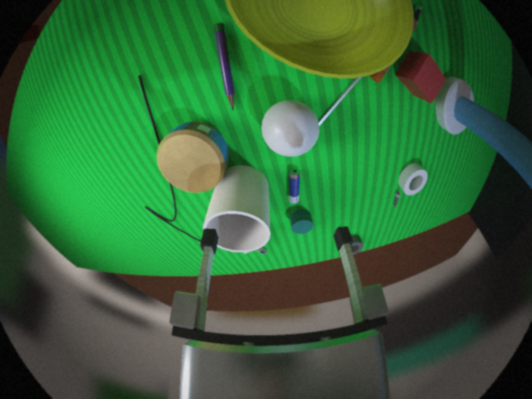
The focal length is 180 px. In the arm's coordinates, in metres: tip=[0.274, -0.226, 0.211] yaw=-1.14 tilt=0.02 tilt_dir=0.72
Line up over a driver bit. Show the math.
Driver bit: pixel (339, 100)
Going straight down, the gripper lands at: (271, 152)
Gap right in the image ~ 0.073 m
Gap up in the image ~ 0.073 m
Image right, in the arm's axes = (cos(yaw), sin(yaw)) = (cos(-1.14), sin(-1.14)) = (0.418, -0.909)
Image up, in the arm's axes = (-sin(yaw), cos(yaw)) = (0.909, 0.418)
Move = gap right * image right + gap up * image up = 0.073 * (0.418, -0.909) + 0.073 * (0.909, 0.418) = (0.097, -0.036) m
New position = tip + move = (0.274, -0.226) + (0.097, -0.036) = (0.371, -0.262) m
Length of the move = sqrt(0.097**2 + (-0.036)**2) = 0.103 m
Lined up already (within 0.02 m)? 0.103 >= 0.02, so no
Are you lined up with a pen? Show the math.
Pen: pixel (224, 62)
Going straight down, the gripper lands at: (271, 152)
Gap right in the image ~ -0.048 m
Gap up in the image ~ 0.109 m
Image right, in the arm's axes = (cos(yaw), sin(yaw)) = (cos(-1.14), sin(-1.14)) = (0.418, -0.909)
Image up, in the arm's axes = (-sin(yaw), cos(yaw)) = (0.909, 0.418)
Move = gap right * image right + gap up * image up = -0.048 * (0.418, -0.909) + 0.109 * (0.909, 0.418) = (0.079, 0.089) m
New position = tip + move = (0.274, -0.226) + (0.079, 0.089) = (0.353, -0.137) m
Length of the move = sqrt(0.079**2 + 0.089**2) = 0.119 m
Lined up (within 0.02 m)? 0.119 >= 0.02, so no
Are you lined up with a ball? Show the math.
Ball: pixel (290, 128)
Going straight down, the gripper lands at: (271, 152)
Gap right in the image ~ 0.013 m
Gap up in the image ~ 0.052 m
Image right, in the arm's axes = (cos(yaw), sin(yaw)) = (cos(-1.14), sin(-1.14)) = (0.418, -0.909)
Image up, in the arm's axes = (-sin(yaw), cos(yaw)) = (0.909, 0.418)
Move = gap right * image right + gap up * image up = 0.013 * (0.418, -0.909) + 0.052 * (0.909, 0.418) = (0.053, 0.010) m
New position = tip + move = (0.274, -0.226) + (0.053, 0.010) = (0.327, -0.216) m
Length of the move = sqrt(0.053**2 + 0.010**2) = 0.054 m
Lined up (within 0.02 m)? 0.054 >= 0.02, so no
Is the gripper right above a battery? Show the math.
Battery: pixel (294, 185)
Going straight down, the gripper lands at: (271, 152)
Gap right in the image ~ 0.031 m
Gap up in the image ~ -0.041 m
Image right, in the arm's axes = (cos(yaw), sin(yaw)) = (cos(-1.14), sin(-1.14)) = (0.418, -0.909)
Image up, in the arm's axes = (-sin(yaw), cos(yaw)) = (0.909, 0.418)
Move = gap right * image right + gap up * image up = 0.031 * (0.418, -0.909) + (-0.041) * (0.909, 0.418) = (-0.024, -0.045) m
New position = tip + move = (0.274, -0.226) + (-0.024, -0.045) = (0.250, -0.271) m
Length of the move = sqrt((-0.024)**2 + (-0.045)**2) = 0.051 m
Lined up (within 0.02 m)? 0.051 >= 0.02, so no
